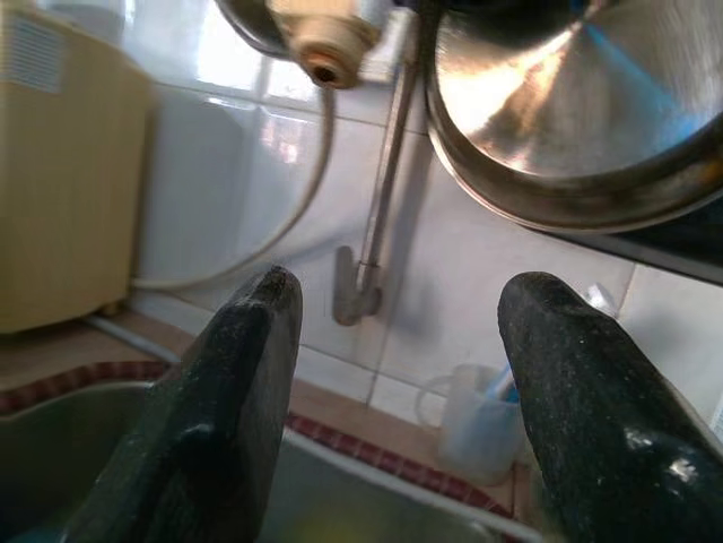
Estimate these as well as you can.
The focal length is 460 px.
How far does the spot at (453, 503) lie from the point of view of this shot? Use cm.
Around 34.5 cm.
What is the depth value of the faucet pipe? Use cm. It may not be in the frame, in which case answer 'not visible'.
40.8 cm.
